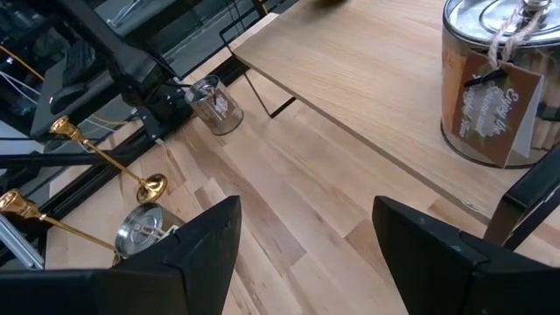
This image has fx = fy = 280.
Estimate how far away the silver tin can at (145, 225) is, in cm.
36.1
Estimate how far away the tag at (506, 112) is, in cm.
12.9
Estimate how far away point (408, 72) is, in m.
0.26
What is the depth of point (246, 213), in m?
0.43
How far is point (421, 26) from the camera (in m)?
0.29
